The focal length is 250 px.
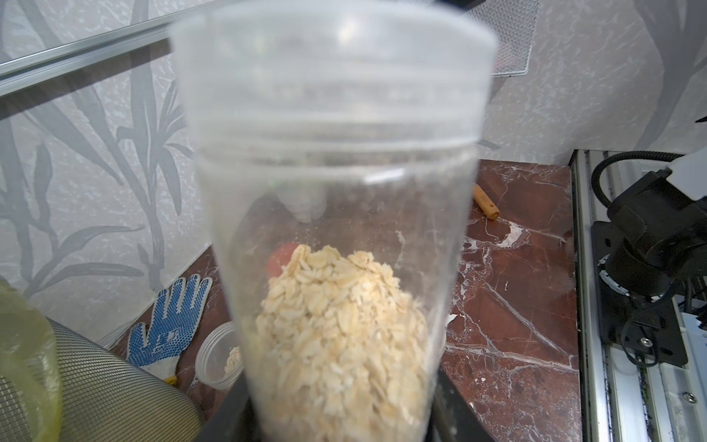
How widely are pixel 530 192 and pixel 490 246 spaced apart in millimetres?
164

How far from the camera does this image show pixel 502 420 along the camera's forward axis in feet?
0.93

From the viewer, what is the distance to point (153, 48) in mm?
481

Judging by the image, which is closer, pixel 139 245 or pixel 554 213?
pixel 554 213

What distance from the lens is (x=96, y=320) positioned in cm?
47.7

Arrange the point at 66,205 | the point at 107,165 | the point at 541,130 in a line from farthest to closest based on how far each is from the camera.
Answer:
the point at 541,130 > the point at 107,165 > the point at 66,205

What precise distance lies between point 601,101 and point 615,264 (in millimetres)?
341

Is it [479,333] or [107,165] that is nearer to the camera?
[479,333]

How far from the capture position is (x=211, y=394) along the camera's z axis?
1.223 ft

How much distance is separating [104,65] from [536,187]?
83.4 cm

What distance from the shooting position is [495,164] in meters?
0.59

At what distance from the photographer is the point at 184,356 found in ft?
1.40

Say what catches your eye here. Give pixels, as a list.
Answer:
- oatmeal (345, 336)

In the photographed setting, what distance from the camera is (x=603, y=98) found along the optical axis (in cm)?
48.1

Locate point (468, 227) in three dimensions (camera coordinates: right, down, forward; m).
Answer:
(0.224, 0.013, 0.479)

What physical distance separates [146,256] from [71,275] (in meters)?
0.11

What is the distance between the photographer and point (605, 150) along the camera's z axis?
0.53 m

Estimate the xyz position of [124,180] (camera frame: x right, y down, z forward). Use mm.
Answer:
(-442, -72, 480)
